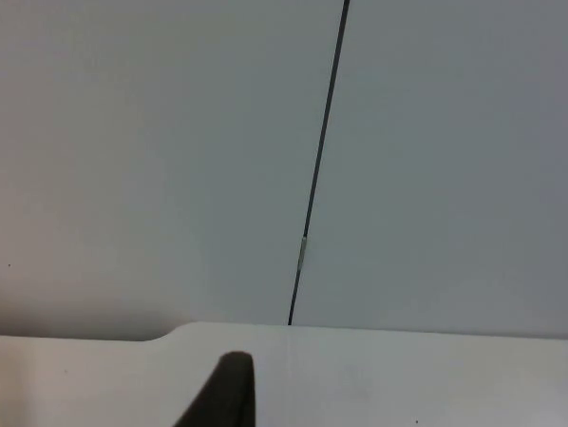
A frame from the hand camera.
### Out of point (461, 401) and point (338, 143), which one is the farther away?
That's point (461, 401).

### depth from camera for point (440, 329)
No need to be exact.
That's 68 cm.

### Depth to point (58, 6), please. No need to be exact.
It's roughly 40 cm from the lens.

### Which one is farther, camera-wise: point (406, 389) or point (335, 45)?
Point (406, 389) is farther.

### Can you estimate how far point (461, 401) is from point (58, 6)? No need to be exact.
My estimate is 52 cm.

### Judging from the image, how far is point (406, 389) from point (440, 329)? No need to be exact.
Approximately 10 cm.

